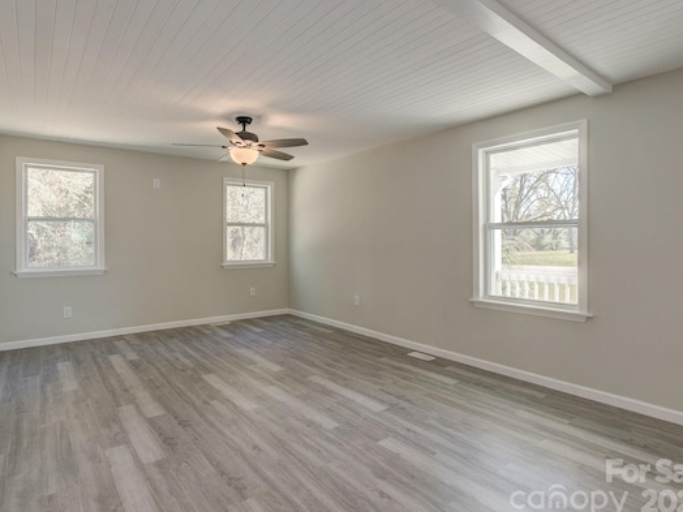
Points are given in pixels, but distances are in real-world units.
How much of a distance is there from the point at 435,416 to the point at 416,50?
8.16ft

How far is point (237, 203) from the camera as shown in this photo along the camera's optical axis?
6.13 m

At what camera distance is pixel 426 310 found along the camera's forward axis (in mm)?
4470

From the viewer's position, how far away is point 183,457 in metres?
2.25

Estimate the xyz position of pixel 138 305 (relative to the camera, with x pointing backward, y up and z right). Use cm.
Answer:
(-520, -67, -274)

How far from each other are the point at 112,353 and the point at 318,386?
2464 mm

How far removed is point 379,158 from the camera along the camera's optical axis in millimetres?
4990

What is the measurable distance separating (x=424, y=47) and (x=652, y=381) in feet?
9.25

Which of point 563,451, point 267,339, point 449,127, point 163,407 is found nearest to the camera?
point 563,451

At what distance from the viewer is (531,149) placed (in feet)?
12.1

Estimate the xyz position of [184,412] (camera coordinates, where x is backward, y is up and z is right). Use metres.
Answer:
(-2.85, -1.15, -1.16)

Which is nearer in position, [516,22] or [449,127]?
[516,22]

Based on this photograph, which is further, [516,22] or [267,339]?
[267,339]

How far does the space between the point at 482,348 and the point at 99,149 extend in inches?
199

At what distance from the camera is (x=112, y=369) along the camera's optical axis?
3.74 meters

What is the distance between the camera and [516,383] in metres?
3.54

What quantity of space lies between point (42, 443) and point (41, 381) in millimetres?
1333

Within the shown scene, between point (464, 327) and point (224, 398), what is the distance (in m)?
2.43

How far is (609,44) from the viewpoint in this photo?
2.48 metres

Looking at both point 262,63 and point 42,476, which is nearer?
point 42,476

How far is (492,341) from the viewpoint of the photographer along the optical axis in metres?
3.87

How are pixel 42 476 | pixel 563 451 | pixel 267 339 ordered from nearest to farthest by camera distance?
pixel 42 476
pixel 563 451
pixel 267 339

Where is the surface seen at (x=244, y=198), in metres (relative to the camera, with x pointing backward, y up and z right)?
(-6.20, 0.91, -1.55)
